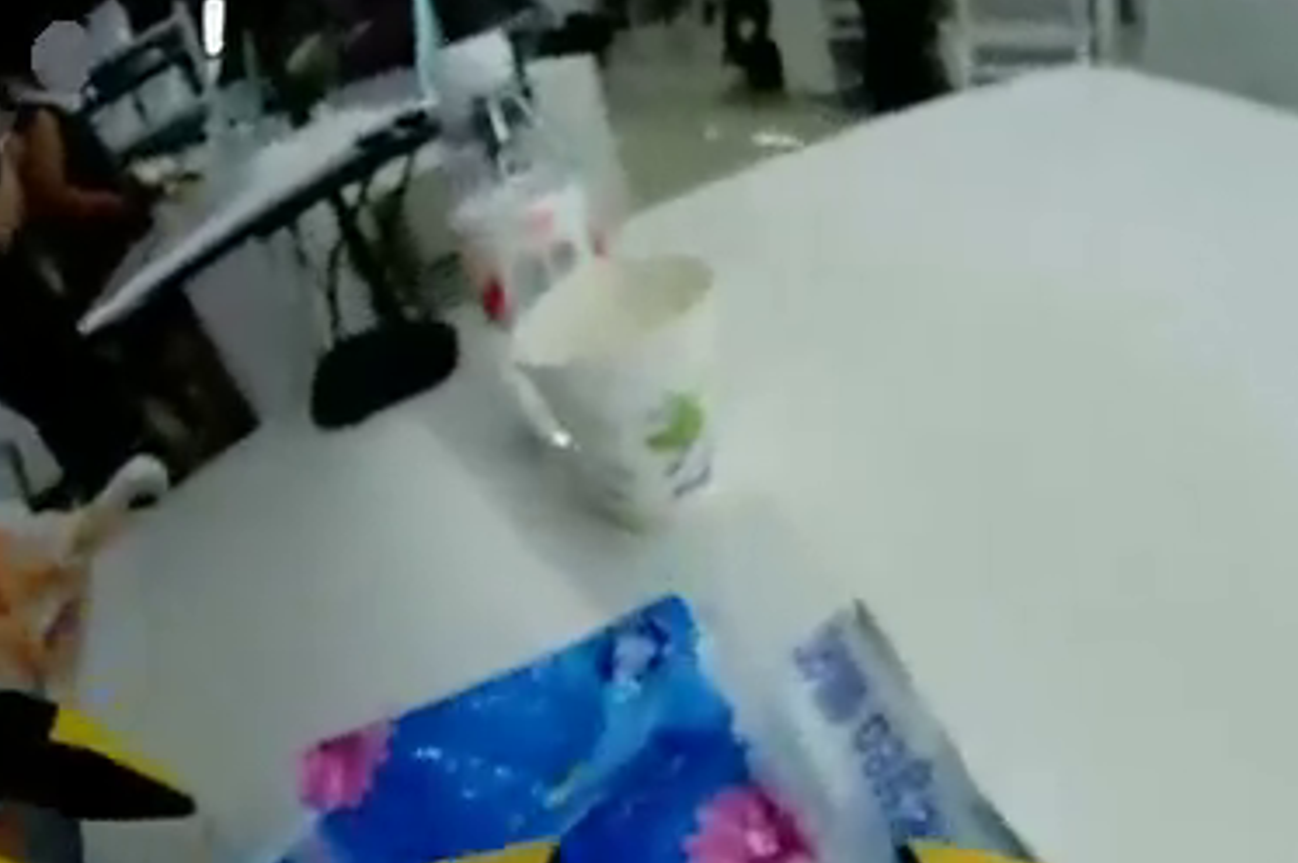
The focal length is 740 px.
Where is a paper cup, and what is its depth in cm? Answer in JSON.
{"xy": [652, 384], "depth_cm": 22.2}
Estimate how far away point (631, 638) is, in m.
0.19
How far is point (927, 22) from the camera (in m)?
2.40
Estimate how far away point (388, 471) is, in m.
0.34
